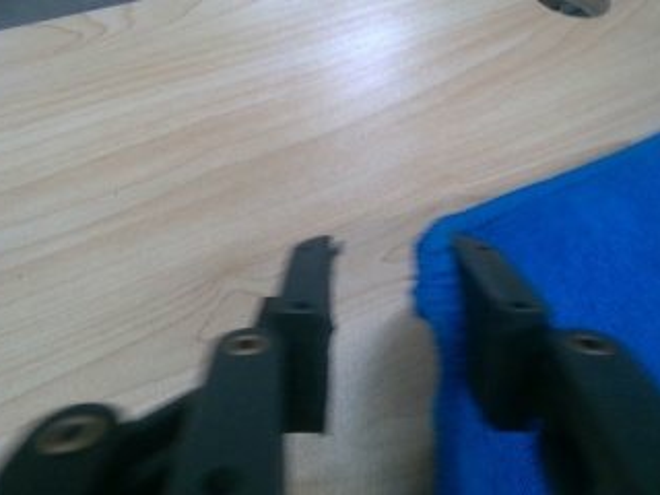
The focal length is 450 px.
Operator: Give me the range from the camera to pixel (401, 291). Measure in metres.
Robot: 0.16 m.
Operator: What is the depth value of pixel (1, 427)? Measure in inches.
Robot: 5 in.
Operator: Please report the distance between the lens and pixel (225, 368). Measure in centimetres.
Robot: 7 cm.
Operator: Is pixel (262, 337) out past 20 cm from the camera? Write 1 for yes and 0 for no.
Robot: 0
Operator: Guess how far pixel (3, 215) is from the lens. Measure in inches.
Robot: 7 in.
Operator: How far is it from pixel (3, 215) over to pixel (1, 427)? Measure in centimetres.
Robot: 8 cm.
